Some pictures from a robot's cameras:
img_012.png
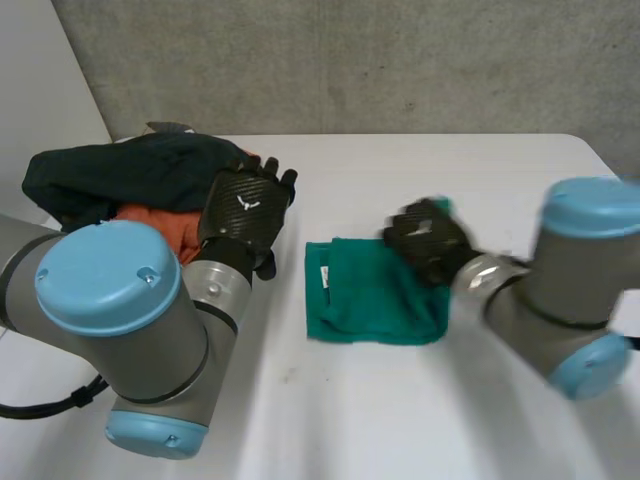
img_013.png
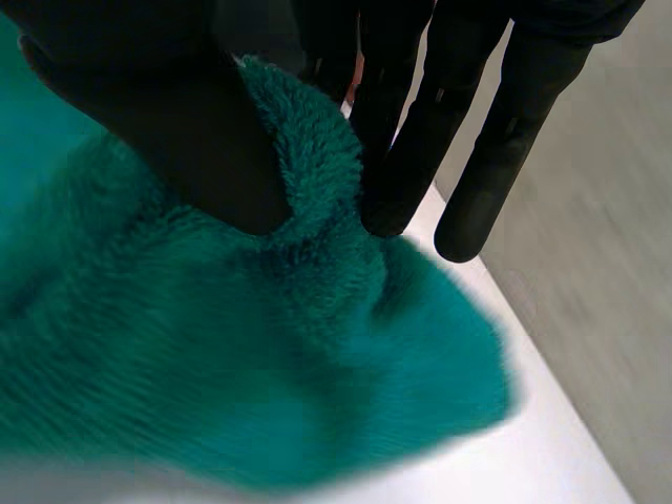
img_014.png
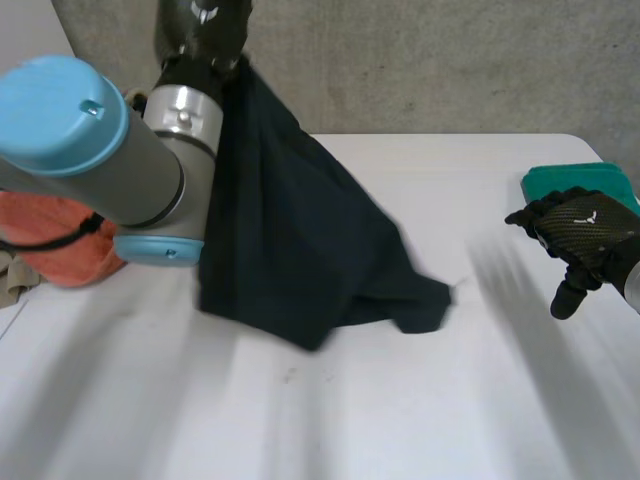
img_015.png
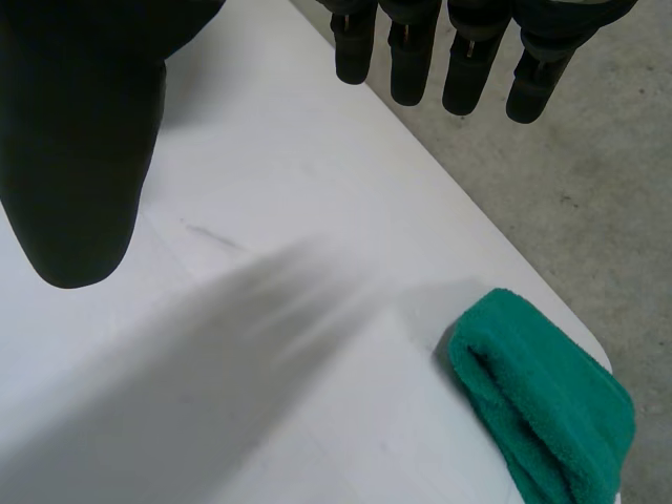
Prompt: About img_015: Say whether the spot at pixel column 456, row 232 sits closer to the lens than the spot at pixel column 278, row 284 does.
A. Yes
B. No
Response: B

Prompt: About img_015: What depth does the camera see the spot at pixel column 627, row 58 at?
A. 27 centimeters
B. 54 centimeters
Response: B

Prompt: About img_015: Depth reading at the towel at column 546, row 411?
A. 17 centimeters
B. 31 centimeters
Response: B

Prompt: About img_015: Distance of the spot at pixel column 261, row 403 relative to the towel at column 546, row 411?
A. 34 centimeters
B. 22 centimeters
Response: B

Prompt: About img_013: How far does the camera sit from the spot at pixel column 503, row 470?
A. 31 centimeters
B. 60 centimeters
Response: A

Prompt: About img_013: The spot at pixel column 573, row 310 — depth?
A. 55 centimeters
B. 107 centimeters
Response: A

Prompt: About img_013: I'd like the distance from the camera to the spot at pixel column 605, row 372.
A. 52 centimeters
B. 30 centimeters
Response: A

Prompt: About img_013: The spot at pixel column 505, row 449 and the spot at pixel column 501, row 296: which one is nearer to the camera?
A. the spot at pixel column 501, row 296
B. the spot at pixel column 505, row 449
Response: B

